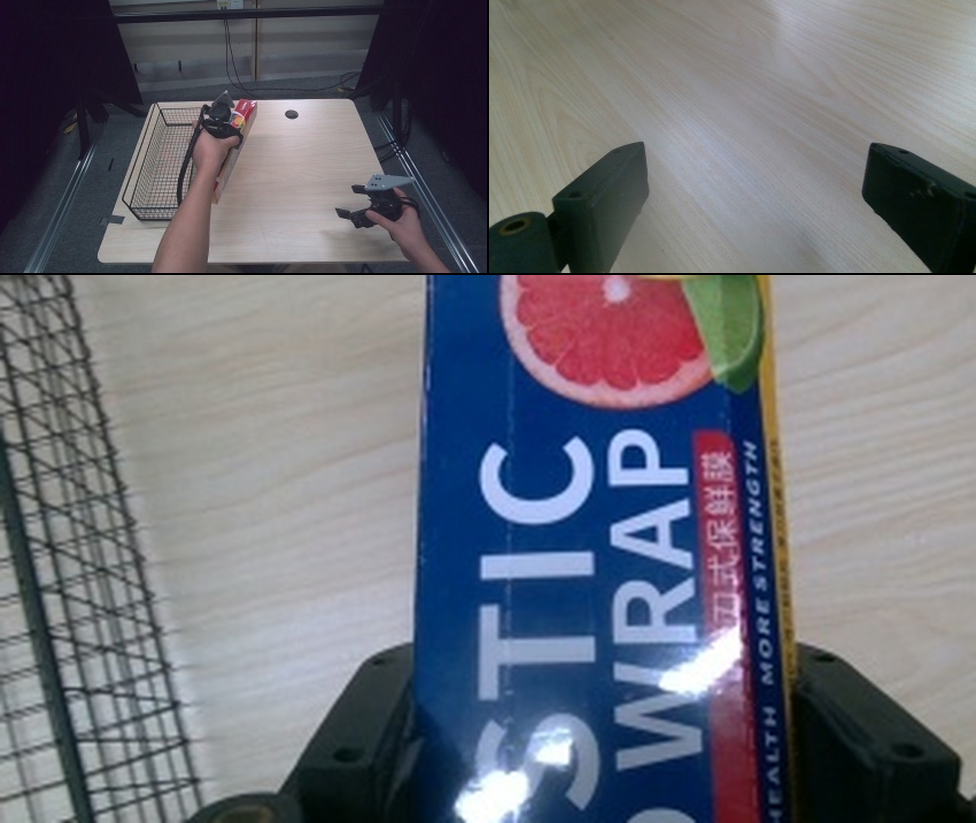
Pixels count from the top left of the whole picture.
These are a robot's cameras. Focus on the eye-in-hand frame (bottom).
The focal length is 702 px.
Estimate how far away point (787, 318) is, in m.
0.272
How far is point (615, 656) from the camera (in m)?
0.085
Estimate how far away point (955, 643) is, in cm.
26.1
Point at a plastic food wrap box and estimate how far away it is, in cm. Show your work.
Pixel: (606, 663)
Edges: (415, 649), (789, 649)
Apparent size = 789 - 415 = 374 px
True size ≈ 4.6 cm
Depth = focal length * true size / apparent size = 702 * 4.6 / 374 = 8.6 cm
